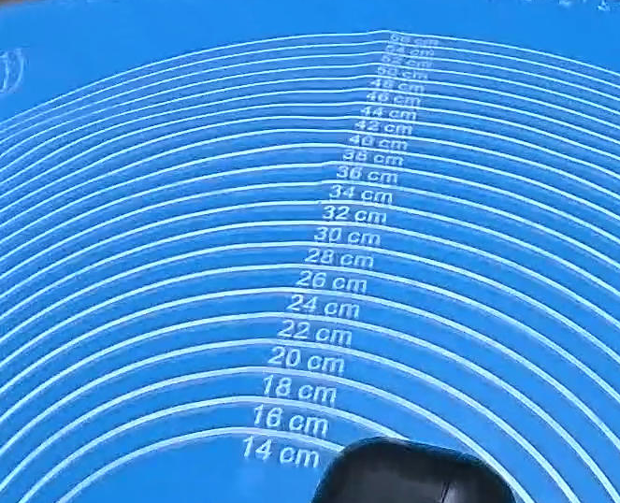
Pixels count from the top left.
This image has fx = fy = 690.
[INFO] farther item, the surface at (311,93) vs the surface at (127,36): The surface at (127,36).
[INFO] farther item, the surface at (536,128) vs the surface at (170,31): The surface at (170,31).
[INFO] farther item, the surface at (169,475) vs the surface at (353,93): The surface at (353,93).
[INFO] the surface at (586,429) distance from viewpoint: 16.3 cm.
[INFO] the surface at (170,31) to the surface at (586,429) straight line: 28.1 cm.
